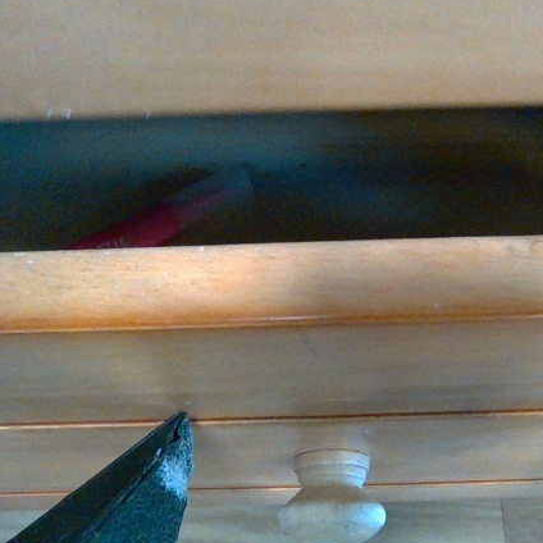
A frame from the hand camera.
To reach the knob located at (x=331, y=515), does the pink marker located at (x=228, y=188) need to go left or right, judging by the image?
Right

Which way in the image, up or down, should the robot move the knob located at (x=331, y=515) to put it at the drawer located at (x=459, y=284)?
Up

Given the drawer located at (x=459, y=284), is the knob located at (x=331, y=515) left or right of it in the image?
Left

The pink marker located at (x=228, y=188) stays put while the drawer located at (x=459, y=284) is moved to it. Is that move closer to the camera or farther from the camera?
Farther

